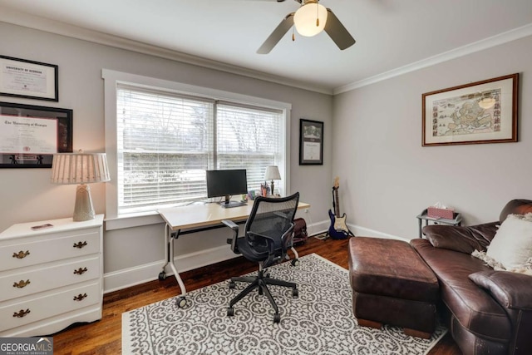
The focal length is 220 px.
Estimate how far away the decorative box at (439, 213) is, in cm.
253.9
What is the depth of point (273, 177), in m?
3.006
